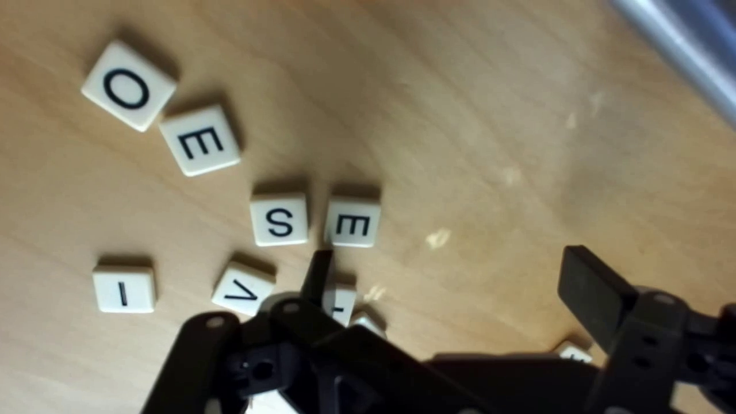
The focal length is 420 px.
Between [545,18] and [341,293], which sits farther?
[341,293]

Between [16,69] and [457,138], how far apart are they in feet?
0.420

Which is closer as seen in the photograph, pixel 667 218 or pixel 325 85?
pixel 325 85

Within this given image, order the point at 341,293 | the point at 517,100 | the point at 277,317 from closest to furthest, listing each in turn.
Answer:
the point at 277,317
the point at 517,100
the point at 341,293

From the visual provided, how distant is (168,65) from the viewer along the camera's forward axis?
0.388 feet

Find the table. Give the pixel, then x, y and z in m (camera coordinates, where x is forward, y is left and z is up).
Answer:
[489, 172], at (0.150, -0.042, 0.014)

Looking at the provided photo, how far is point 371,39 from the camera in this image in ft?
0.402

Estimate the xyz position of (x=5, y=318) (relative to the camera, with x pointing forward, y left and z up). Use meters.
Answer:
(0.150, 0.130, -0.038)

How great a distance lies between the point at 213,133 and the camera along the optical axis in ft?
0.412

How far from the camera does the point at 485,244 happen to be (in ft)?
0.542

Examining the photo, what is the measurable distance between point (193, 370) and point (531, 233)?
12.9 centimetres

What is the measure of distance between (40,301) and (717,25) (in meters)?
0.229

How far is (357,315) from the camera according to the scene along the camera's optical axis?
0.565 ft

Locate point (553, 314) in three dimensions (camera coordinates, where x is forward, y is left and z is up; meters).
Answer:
(0.190, -0.082, -0.046)

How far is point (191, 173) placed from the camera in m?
0.130

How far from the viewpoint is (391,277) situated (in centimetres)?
16.7

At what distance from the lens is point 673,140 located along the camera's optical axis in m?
0.154

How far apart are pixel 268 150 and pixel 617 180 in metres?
0.129
